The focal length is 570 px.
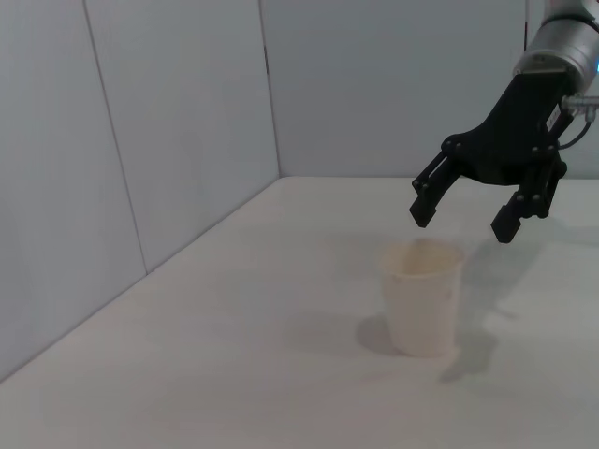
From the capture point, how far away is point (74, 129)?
0.559 m

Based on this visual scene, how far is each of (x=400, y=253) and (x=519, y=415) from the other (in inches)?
6.08

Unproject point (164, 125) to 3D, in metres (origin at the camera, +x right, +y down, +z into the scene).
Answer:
(-0.155, -0.122, 0.686)

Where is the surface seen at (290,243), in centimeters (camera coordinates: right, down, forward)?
(-0.3, 2.1, 71.9)

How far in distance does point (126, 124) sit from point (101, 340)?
23.4 centimetres

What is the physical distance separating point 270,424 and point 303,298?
0.185 m

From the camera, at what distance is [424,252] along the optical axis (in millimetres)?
488

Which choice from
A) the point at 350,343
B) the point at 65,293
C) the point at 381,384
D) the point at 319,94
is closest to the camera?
the point at 381,384

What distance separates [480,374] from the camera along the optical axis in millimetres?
443

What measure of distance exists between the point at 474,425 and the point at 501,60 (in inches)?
22.54

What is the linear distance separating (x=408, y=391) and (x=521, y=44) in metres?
0.558

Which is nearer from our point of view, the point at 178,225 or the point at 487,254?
the point at 487,254

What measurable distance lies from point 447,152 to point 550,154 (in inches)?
2.89

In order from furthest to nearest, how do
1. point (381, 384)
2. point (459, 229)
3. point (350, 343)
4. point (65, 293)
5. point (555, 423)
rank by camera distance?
point (459, 229)
point (65, 293)
point (350, 343)
point (381, 384)
point (555, 423)

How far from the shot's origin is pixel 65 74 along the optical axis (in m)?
0.545

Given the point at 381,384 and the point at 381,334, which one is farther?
the point at 381,334

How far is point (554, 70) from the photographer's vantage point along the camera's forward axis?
434mm

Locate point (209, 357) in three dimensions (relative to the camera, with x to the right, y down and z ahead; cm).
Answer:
(-7.3, 11.5, 50.0)

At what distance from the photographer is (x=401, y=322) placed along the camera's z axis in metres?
0.462

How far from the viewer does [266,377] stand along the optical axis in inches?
18.34

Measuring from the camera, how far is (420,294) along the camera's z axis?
0.439 metres

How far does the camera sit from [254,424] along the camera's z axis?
416 millimetres

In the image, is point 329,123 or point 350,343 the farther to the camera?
point 329,123
